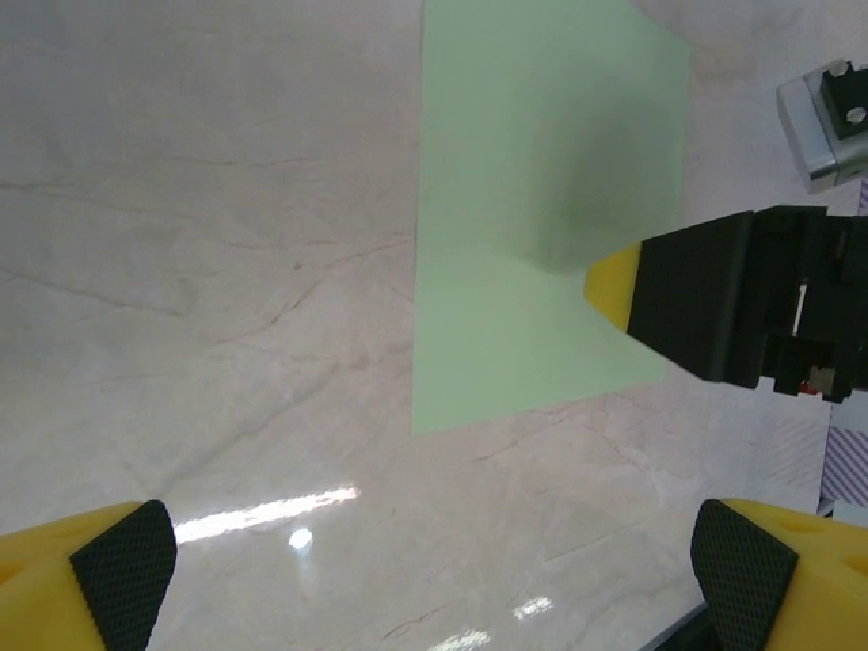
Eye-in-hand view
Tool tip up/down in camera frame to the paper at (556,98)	Up.
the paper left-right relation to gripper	Right.
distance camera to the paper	23.7 cm.
